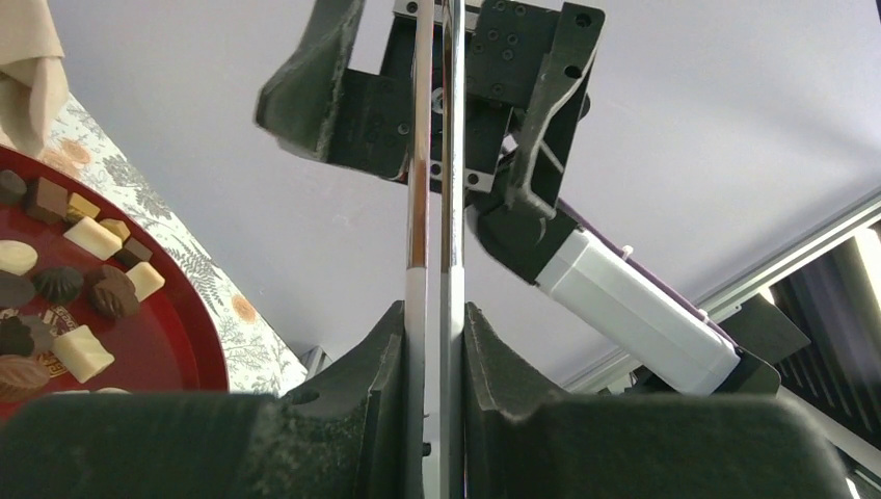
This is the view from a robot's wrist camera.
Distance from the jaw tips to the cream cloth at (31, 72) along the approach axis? Around 27.2cm to go.
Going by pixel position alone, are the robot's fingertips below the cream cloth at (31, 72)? Yes.
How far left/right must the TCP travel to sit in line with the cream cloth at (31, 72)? Roughly 34.2cm left for the cream cloth at (31, 72).
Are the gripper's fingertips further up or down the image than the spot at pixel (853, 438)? In the image, the gripper's fingertips appear further up.
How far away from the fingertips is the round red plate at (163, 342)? roughly 36.3cm
